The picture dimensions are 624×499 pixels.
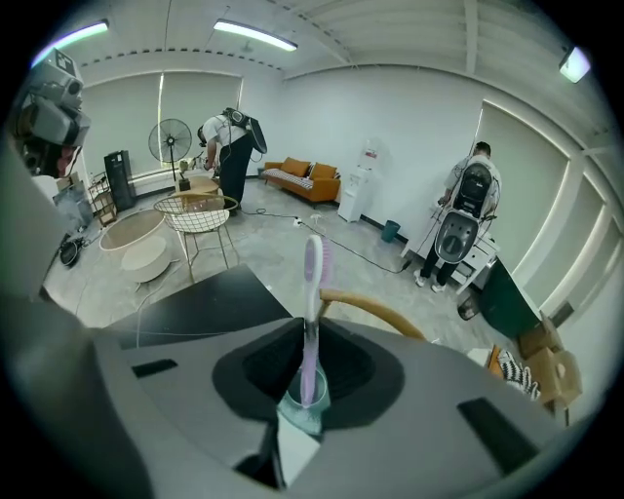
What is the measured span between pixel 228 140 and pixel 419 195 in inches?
98.70

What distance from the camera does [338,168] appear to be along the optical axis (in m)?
2.487

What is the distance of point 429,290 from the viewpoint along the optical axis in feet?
4.495

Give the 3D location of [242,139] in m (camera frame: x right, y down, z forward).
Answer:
(-0.734, -1.144, 1.267)

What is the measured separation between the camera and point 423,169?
1600mm

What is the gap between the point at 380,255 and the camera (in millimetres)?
1747

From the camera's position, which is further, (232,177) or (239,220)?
(239,220)

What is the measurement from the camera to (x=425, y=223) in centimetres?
149.2

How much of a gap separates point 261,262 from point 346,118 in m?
2.675

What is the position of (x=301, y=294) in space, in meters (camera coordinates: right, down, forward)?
(-0.078, 0.375, 1.132)

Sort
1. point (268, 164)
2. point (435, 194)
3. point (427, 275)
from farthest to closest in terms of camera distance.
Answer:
point (268, 164) → point (435, 194) → point (427, 275)

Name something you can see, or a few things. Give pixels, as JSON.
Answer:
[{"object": "toothbrush", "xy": [310, 293]}]

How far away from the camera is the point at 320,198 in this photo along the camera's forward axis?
252.6cm

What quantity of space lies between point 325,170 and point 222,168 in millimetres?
1827

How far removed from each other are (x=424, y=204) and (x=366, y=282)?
1.509 meters

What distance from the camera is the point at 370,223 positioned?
96.31 inches

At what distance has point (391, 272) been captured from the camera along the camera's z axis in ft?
4.990

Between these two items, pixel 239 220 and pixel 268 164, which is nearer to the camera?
pixel 239 220
